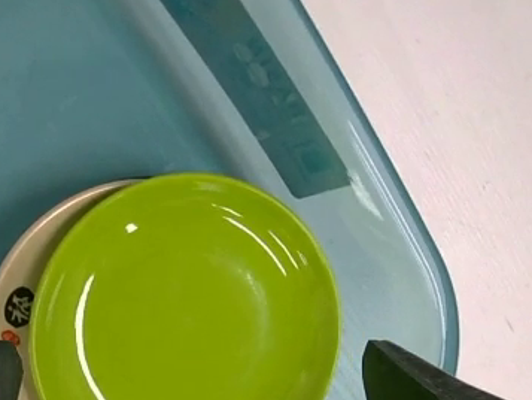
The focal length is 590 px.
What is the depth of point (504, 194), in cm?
37.9
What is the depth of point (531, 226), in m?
0.39
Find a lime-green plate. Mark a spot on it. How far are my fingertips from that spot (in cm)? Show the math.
Where the fingertips would meet: pixel (188, 352), depth ≈ 14.9 cm
Lime-green plate: pixel (185, 336), depth ≈ 28.5 cm
Forward = object depth - fingertip depth = 28.5 - 14.9 = 13.6 cm
Right of the fingertips ≈ -0.7 cm
Down from the fingertips ≈ 0.7 cm
Total distance = sqrt(forward^2 + right^2 + down^2) = sqrt(13.6^2 + (-0.7)^2 + 0.7^2) = 13.6 cm
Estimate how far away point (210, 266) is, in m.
0.28
